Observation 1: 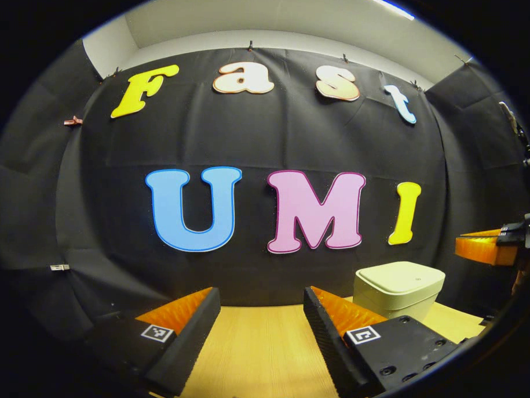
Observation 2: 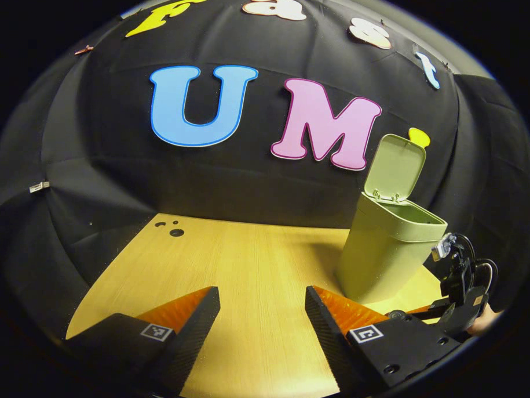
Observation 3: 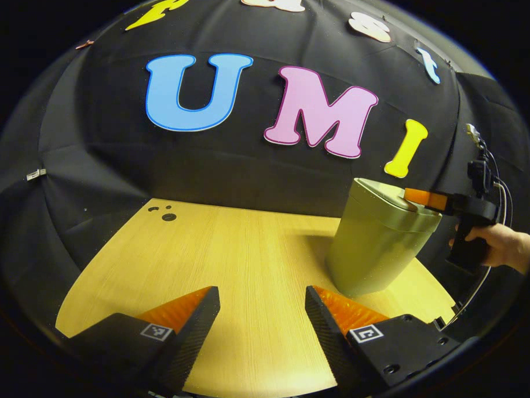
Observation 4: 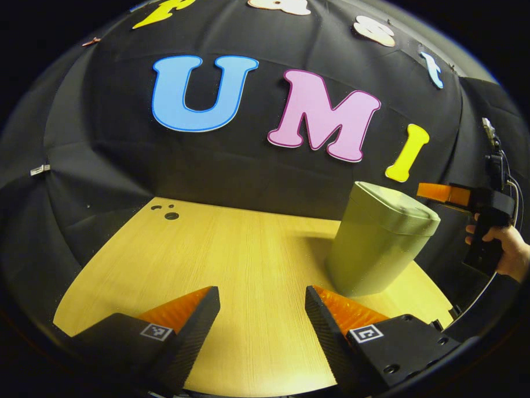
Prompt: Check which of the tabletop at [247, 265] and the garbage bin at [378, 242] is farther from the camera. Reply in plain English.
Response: I think the tabletop.

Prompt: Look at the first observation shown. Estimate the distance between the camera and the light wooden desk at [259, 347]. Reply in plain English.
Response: Depth: 38.9 cm.

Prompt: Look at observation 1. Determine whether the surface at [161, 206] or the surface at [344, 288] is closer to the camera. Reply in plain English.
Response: The surface at [161, 206], I think.

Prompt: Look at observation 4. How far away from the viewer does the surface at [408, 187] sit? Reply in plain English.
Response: It's about 65.9 cm away.

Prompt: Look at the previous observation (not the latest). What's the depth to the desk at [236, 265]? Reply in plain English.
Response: Estimated at 45.0 cm.

